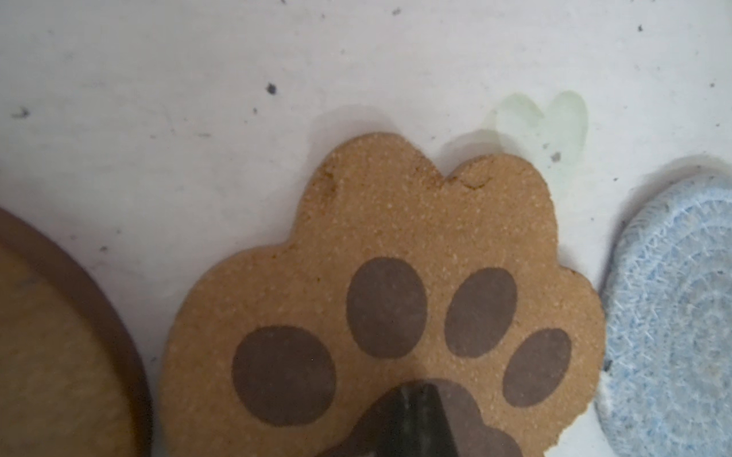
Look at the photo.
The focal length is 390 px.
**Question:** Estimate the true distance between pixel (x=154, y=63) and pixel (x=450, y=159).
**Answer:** Best guess: 67 mm.

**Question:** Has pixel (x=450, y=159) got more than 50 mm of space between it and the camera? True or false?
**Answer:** true

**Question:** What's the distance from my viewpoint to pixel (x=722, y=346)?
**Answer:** Roughly 128 mm from the viewpoint.

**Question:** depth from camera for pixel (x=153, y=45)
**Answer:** Roughly 80 mm.

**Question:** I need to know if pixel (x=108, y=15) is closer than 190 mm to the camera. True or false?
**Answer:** true

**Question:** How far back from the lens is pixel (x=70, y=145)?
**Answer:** Close to 80 mm.

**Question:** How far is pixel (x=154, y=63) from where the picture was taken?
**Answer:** Looks like 81 mm.

